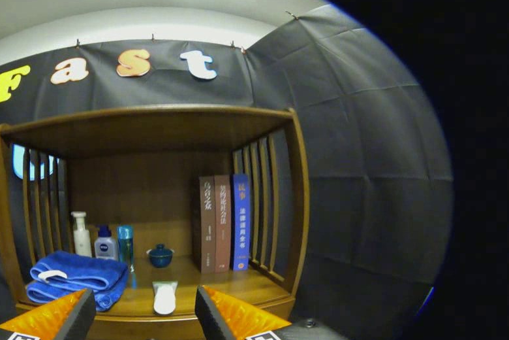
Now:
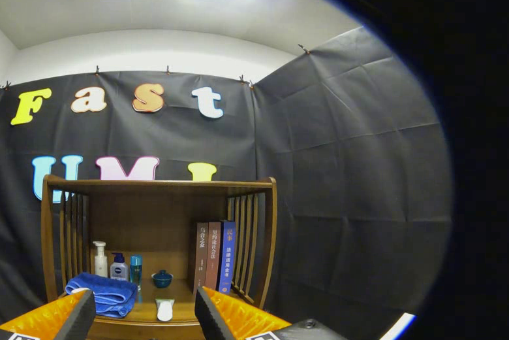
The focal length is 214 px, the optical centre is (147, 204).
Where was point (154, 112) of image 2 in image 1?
[141, 75]
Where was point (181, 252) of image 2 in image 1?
[181, 221]
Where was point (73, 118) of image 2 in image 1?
[53, 89]
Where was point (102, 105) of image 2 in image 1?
[84, 74]
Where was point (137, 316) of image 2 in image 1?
[128, 307]
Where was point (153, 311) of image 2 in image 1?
[149, 300]
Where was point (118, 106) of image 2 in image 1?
[101, 73]
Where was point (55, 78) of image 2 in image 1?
[34, 56]
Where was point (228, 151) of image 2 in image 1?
hidden
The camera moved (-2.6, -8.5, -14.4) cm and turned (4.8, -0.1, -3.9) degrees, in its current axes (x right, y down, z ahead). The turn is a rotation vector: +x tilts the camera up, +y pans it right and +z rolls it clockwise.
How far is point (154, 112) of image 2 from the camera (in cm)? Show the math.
Same point in image 1: (141, 75)
Lens distortion: too large to triangulate
Depth ≈ 120.3 cm
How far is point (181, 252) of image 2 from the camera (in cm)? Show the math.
Same point in image 1: (181, 221)
Lens distortion: too large to triangulate
Depth ≈ 77.4 cm
